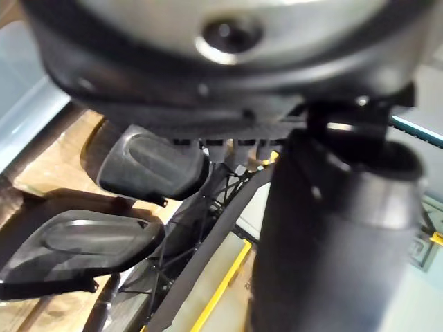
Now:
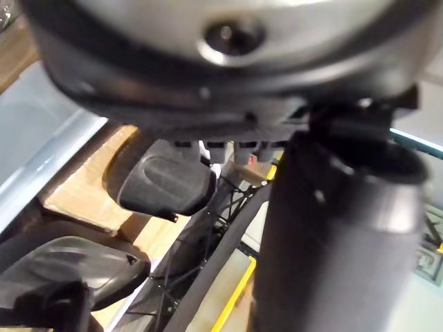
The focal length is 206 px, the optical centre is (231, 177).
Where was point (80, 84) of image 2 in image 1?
on the gripper
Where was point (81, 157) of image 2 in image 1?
[53, 131]
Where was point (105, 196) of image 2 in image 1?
[84, 177]
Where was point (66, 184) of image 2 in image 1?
[37, 161]
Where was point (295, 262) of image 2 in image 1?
on the gripper
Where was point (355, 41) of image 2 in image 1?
on the gripper
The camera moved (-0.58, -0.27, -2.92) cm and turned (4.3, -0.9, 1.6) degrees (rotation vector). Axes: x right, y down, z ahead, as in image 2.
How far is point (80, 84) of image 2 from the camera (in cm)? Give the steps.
Match in image 1: it moves with the camera, so can't triangulate
Depth ≈ 5.0 cm
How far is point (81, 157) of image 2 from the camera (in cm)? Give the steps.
Match in image 1: (53, 131)
Lens distortion: small
Corrected for the turn = (53, 131) rotated by (-4.3, 0.9, -1.6) degrees = (60, 152)
Shift in x = 60 - 81 = -21 px
Pixels from centre = 60 - 231 = -171 px
Depth = (focal length · move right - pixels from centre · move ahead) / shift = (206 · (-0.58) - (-171) · (-2.92)) / (-21) = (-119.48 - 499.32) / (-21) = -618.8 / (-21) = 29.5 cm
